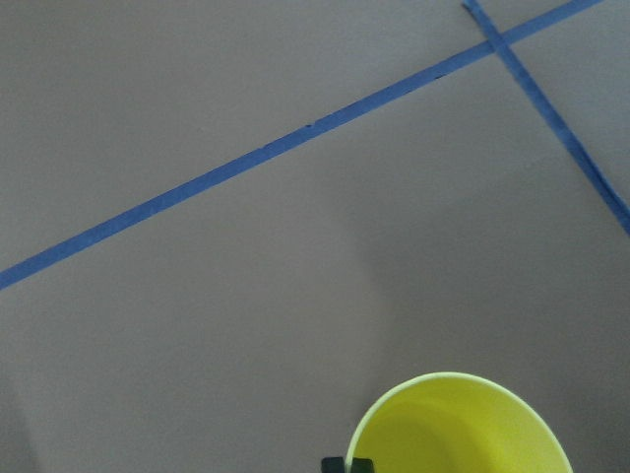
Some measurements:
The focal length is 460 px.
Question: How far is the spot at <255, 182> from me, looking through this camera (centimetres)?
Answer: About 32.3 cm.

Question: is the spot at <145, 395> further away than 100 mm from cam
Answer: Yes.

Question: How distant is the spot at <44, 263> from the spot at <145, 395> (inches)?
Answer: Estimated: 4.3 in.

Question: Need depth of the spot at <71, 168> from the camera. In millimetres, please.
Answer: About 322 mm from the camera.

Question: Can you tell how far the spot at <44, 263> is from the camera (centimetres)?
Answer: 30.1 cm.

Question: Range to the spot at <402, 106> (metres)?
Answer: I'd say 0.344 m.

